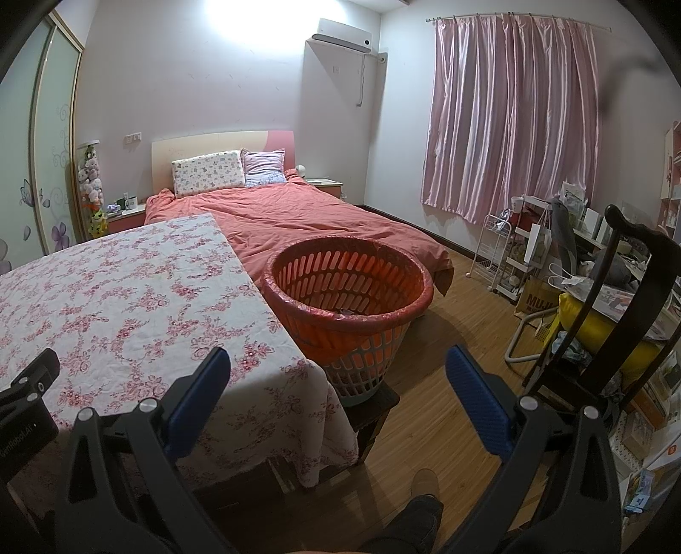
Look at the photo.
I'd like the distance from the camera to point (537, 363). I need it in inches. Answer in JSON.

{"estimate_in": 37.2}

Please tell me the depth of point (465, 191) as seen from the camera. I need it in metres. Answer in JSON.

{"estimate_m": 2.231}

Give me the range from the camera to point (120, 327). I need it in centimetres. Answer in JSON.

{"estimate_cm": 23.1}

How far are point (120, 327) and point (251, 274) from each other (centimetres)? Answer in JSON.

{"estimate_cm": 62.8}

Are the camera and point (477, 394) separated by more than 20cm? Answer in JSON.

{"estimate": false}

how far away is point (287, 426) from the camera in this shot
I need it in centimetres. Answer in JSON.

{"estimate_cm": 24.9}

